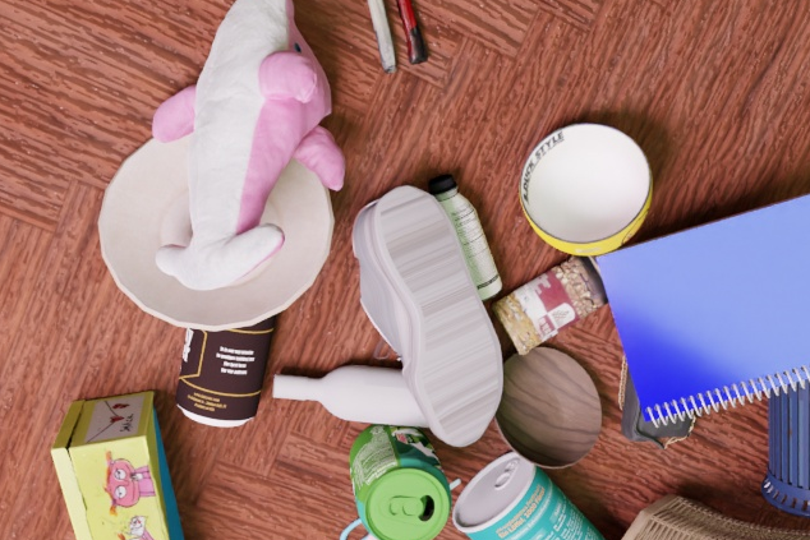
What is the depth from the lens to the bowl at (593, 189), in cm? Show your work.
Edges: (518, 187), (653, 187)
Actual span across the view ≈ 12.1 cm
Apparent span = 653 − 518 = 135 px
Focal length ≈ 1170 px
Distance = focal length × actual span ÷ apparent span = 1170 × 12.1 ÷ 135 = 104.9 cm
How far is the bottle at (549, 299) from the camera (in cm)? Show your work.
Edges: (505, 330), (599, 275)
Actual span across the view ≈ 10.2 cm
Apparent span = √((599 − 505)² + (330 − 275)²) = 109 px
Distance = focal length × actual span ÷ apparent span = 1170 × 10.2 ÷ 109 = 109.5 cm
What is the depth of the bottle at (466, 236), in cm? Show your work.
Edges: (440, 175), (498, 294)
Actual span across the view ≈ 12.0 cm
Apparent span = √((498 − 440)² + (294 − 175)²) = 132 px
Distance = focal length × actual span ÷ apparent span = 1170 × 12.0 ÷ 132 = 106.4 cm
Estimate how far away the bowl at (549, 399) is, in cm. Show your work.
Edges: (547, 345), (547, 469)
Actual span across the view ≈ 11.9 cm
Apparent span = 469 − 345 = 124 px
Distance = focal length × actual span ÷ apparent span = 1170 × 11.9 ÷ 124 = 112.3 cm
